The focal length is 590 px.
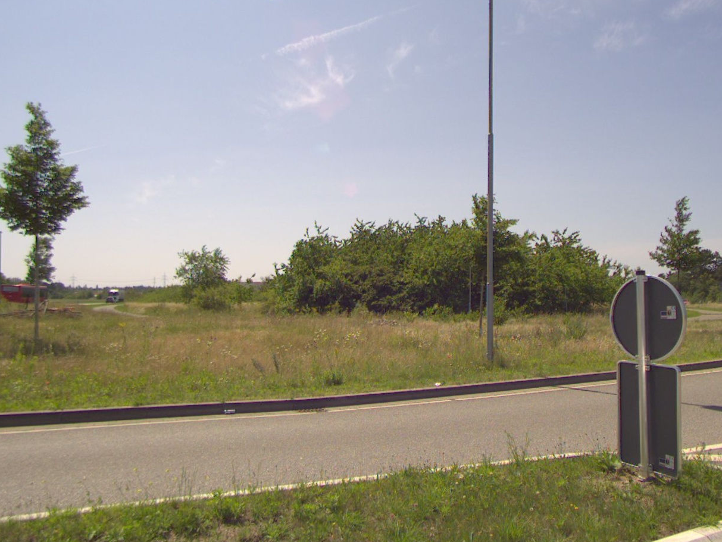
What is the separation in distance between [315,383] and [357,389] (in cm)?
81

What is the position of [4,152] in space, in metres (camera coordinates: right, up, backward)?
(-7.68, 2.45, -12.96)

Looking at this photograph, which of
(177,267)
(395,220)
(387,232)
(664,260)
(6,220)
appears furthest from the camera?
(177,267)

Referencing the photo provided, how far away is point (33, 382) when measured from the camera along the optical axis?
882cm

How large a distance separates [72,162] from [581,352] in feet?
40.5

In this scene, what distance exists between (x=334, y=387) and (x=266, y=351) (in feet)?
11.9

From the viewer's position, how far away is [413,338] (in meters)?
14.3

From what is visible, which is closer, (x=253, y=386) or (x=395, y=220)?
(x=253, y=386)

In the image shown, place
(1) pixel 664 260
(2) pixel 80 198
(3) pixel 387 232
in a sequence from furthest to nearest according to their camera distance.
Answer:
(3) pixel 387 232 > (1) pixel 664 260 > (2) pixel 80 198

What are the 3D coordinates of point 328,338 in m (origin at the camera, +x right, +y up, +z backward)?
(-0.80, -1.62, -14.74)

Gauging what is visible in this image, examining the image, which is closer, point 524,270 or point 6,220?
point 6,220

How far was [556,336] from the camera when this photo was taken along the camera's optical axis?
14.3 metres

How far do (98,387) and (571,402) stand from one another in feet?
22.3

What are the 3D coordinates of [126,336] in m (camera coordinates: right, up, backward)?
(-5.34, -1.45, -13.51)

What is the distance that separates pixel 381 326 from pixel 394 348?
9.08ft

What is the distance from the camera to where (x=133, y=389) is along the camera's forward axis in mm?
8213

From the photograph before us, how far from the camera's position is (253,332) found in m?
15.2

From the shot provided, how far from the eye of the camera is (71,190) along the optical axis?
1338cm

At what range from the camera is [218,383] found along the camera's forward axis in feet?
30.5

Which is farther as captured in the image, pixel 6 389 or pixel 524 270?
pixel 524 270

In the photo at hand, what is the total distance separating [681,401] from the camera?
7986 mm

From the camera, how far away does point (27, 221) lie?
508 inches

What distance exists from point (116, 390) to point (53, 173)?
673 centimetres
